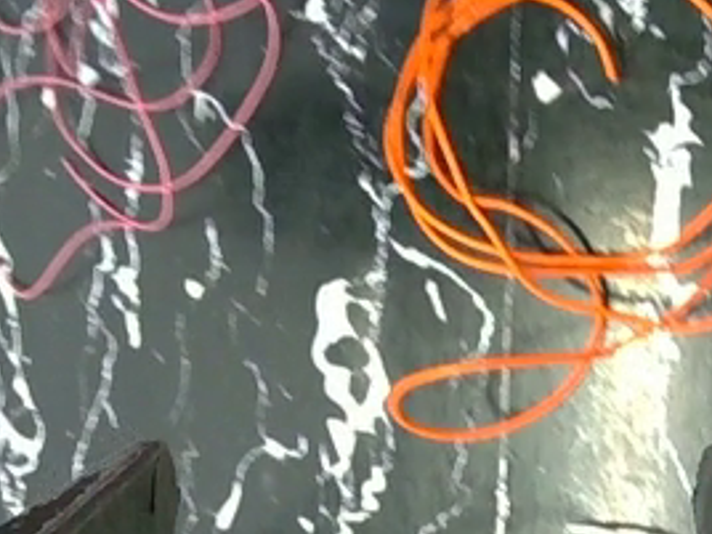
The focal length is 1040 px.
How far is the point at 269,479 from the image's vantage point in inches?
12.95

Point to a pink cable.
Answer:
(120, 33)

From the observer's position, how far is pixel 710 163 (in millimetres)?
239

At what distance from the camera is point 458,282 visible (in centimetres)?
28.3

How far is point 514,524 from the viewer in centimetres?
27.9

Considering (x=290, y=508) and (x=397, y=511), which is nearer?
(x=397, y=511)

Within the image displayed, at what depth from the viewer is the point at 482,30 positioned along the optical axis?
27.2cm

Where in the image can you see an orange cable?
(623, 112)

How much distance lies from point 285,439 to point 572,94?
139mm

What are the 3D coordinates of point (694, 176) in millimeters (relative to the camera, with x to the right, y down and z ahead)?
(80, -21, 242)

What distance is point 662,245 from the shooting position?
247 mm

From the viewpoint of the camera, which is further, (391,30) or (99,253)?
(99,253)

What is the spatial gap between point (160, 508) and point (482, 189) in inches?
6.15

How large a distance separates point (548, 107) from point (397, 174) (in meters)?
0.043

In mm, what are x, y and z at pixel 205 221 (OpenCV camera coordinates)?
(-47, -14, 335)

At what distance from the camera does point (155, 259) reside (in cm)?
34.9

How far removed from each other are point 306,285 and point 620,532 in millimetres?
116

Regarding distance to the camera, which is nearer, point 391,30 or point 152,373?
point 391,30

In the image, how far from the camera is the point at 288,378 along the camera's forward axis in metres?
0.321
